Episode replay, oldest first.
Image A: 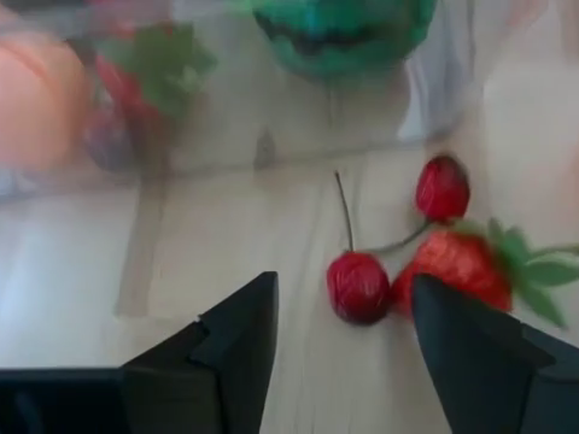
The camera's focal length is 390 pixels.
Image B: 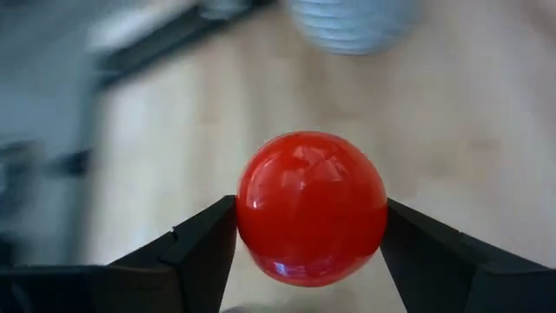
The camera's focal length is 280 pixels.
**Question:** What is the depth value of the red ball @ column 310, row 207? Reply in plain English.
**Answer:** From the lens, the red ball @ column 310, row 207 is about 8.3 cm away.

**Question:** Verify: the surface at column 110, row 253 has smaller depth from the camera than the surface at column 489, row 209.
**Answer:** no

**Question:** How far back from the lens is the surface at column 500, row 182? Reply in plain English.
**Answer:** Along the camera's viewing axis, the surface at column 500, row 182 is 22.2 cm out.

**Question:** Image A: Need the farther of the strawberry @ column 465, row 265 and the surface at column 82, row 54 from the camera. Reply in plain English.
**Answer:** Measured from the camera, the farther of the strawberry @ column 465, row 265 and the surface at column 82, row 54 is the surface at column 82, row 54.

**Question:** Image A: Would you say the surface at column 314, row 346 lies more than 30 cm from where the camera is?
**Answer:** no

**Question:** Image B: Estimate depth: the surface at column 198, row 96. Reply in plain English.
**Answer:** The distance between the lens and the surface at column 198, row 96 is 39.8 cm.

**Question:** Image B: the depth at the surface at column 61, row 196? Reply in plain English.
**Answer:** The depth of the surface at column 61, row 196 is 46.3 cm.

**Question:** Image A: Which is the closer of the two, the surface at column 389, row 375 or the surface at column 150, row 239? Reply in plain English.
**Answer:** Between the surface at column 389, row 375 and the surface at column 150, row 239, the lens is nearest to the surface at column 389, row 375.

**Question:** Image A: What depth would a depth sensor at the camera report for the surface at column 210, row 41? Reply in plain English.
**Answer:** Looking through the camera, the surface at column 210, row 41 is about 17.4 cm away.

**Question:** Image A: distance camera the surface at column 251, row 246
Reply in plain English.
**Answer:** The surface at column 251, row 246 is at a depth of 14.3 cm.

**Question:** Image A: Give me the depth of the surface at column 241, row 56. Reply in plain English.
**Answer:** The distance between the lens and the surface at column 241, row 56 is 17.0 cm.

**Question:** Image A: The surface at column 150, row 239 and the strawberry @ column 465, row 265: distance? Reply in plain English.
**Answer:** The vector from the surface at column 150, row 239 to the strawberry @ column 465, row 265 has a length of 11.0 cm.

